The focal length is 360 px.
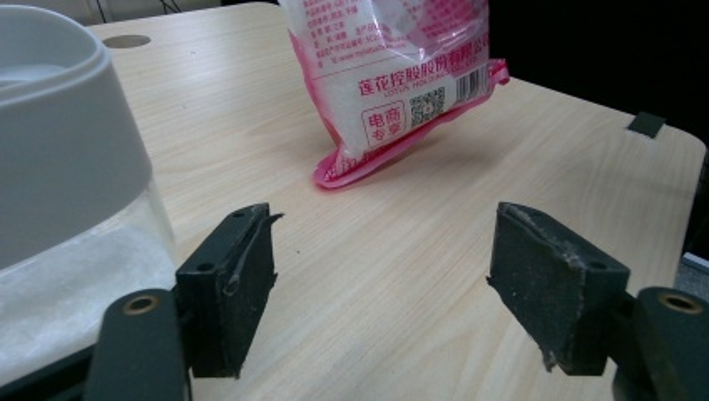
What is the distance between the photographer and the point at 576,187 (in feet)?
0.798

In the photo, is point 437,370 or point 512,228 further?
point 437,370

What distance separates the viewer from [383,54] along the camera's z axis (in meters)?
0.197

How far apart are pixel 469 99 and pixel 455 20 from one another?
46mm

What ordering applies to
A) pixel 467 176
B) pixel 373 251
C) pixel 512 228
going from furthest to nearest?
pixel 467 176 > pixel 373 251 > pixel 512 228

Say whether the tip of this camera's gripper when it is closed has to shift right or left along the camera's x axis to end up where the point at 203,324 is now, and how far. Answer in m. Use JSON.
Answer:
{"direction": "left", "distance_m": 0.038}

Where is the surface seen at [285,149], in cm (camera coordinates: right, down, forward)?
(-4.8, -3.6, 25.2)

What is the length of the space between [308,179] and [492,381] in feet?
0.479

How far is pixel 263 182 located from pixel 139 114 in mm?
132

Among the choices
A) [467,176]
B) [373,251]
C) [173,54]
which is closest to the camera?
[373,251]

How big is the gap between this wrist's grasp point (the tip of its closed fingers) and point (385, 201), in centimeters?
10.3

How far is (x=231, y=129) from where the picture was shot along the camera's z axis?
26.7 cm

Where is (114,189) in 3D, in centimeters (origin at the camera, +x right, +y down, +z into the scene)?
(-6.2, -0.3, 9.4)

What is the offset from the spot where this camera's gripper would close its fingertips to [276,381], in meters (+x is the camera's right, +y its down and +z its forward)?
(-0.038, 0.058, 0.017)

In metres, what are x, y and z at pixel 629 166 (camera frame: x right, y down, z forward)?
(0.206, -0.026, 0.270)

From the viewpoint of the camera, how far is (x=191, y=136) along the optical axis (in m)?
0.256

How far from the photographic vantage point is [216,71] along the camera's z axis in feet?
1.154

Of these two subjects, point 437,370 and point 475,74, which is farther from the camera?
point 475,74

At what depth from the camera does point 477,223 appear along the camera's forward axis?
0.207 m

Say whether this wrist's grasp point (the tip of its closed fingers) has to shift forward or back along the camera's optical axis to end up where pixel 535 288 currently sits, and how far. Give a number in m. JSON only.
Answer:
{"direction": "back", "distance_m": 0.032}

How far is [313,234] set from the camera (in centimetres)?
19.0

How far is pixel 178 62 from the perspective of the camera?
36.2 cm

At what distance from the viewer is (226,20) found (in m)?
0.495

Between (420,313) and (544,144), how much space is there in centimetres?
20.0

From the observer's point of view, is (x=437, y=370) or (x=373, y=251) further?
(x=373, y=251)

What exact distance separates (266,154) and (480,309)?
16.3 cm
